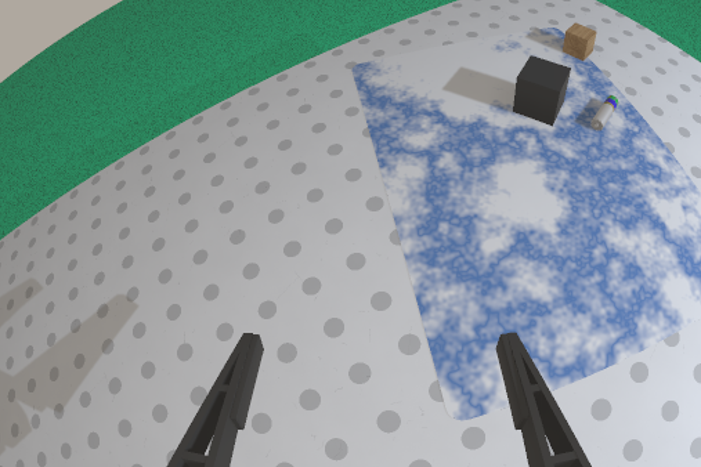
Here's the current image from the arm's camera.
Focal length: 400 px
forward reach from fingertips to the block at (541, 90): 0.265m.
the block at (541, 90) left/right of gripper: Right.
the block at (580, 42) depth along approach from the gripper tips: 0.365m.
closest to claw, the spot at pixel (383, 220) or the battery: The spot at pixel (383, 220).
